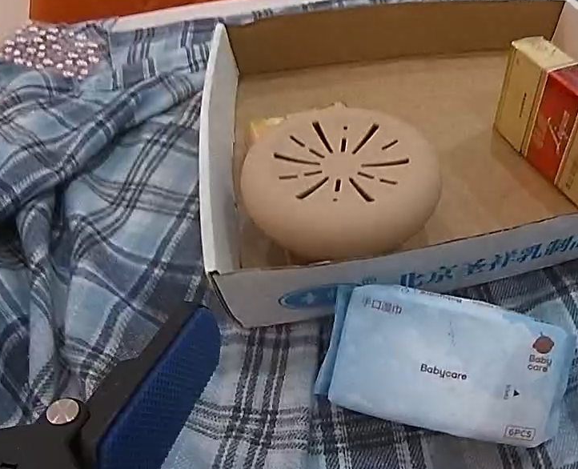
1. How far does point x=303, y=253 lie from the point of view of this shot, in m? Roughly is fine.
Roughly 0.18 m from the viewpoint.
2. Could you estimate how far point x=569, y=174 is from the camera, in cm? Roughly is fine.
Looks like 21 cm.
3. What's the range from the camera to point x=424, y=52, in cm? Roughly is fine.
30 cm, roughly.
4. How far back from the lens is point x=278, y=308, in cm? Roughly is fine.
19 cm.
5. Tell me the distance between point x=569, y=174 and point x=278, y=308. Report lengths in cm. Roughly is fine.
~15 cm
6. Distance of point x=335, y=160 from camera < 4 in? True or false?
false
